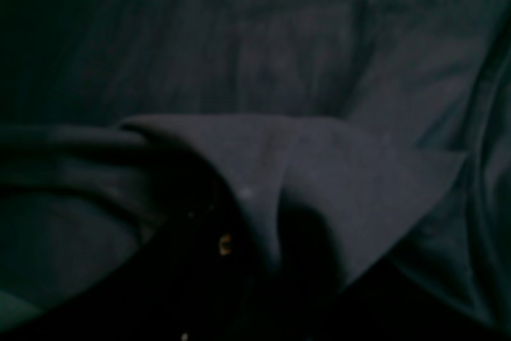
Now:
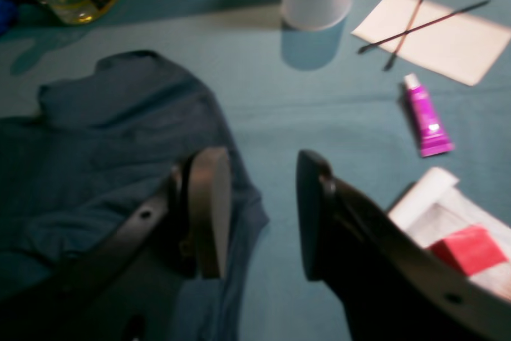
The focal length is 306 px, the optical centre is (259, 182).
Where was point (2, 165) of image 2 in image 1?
out of view
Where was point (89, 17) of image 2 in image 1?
out of view
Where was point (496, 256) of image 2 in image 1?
out of view
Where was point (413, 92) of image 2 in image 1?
out of view
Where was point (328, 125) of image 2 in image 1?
out of view
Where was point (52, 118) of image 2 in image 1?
out of view
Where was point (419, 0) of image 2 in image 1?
out of view
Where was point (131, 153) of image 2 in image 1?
out of view
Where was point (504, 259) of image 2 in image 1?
out of view
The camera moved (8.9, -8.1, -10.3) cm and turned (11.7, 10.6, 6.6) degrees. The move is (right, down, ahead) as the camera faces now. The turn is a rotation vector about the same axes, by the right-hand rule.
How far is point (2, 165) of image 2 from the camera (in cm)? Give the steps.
Same point in image 1: out of view, so can't triangulate
Depth ~ 33.5 cm
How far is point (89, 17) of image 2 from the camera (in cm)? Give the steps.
Same point in image 1: out of view, so can't triangulate
Depth ~ 40.9 cm
